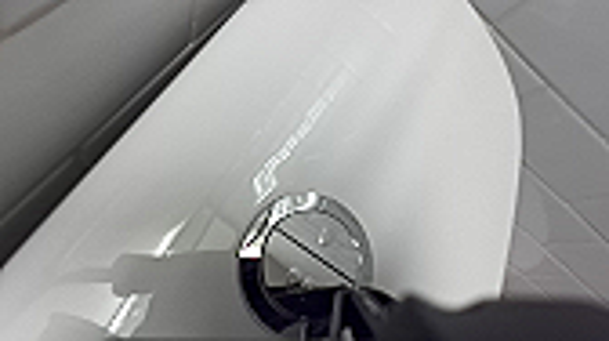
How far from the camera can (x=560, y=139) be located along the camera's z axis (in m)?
0.346

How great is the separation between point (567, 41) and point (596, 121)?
89mm

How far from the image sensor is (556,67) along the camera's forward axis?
0.989 ft

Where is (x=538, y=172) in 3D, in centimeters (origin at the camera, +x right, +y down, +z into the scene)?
(28.7, -0.9, 38.8)

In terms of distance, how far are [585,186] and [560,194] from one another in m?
0.028

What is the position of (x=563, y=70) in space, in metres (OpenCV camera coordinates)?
(0.247, -0.102, 0.301)

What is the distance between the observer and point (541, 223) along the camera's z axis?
44.3 cm

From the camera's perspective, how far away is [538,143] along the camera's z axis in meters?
0.361

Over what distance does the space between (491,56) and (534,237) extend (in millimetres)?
343

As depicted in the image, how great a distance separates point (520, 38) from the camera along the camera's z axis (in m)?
0.302

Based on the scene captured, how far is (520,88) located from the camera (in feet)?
1.091

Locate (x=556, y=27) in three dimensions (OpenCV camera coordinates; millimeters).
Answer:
(224, -133, 281)

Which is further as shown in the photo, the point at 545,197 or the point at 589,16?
the point at 545,197

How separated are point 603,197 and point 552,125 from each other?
11.3cm

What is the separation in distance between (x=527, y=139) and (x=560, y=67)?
0.295 ft

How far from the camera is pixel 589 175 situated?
0.356 metres

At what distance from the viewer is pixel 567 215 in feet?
1.345

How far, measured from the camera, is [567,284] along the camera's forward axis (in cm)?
51.2

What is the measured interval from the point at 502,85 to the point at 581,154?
177 millimetres
